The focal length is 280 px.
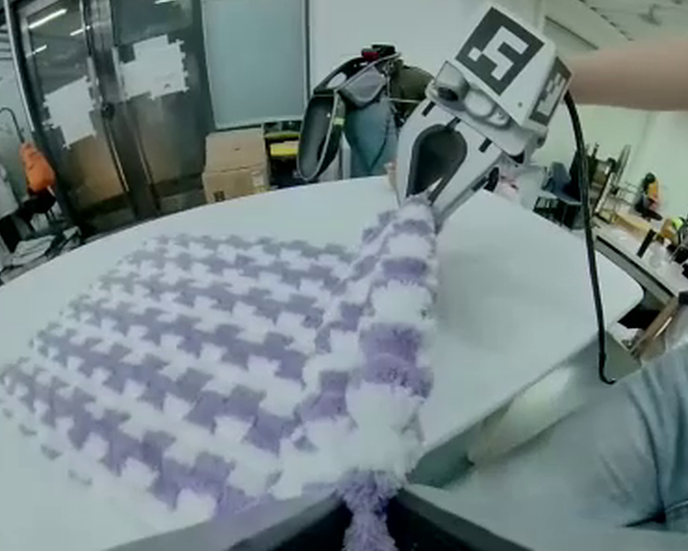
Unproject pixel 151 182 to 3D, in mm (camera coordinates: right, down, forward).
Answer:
(-1997, -1058, 2727)

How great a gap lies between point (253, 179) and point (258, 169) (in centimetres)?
8.3

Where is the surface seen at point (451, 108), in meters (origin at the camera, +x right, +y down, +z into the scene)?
(0.092, -0.155, 0.239)

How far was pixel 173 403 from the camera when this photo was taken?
0.484 feet

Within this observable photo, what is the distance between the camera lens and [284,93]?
2700 millimetres

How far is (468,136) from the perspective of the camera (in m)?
0.238

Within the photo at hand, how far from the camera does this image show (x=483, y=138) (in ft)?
0.756

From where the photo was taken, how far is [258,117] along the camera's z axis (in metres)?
2.761

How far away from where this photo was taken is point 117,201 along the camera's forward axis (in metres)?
2.676

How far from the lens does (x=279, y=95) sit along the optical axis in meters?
2.701

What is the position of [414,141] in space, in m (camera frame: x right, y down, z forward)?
(0.066, -0.133, 0.270)

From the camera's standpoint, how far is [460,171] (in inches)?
9.68

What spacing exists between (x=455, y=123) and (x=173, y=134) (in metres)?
3.198

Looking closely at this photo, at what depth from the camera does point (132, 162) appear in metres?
2.557
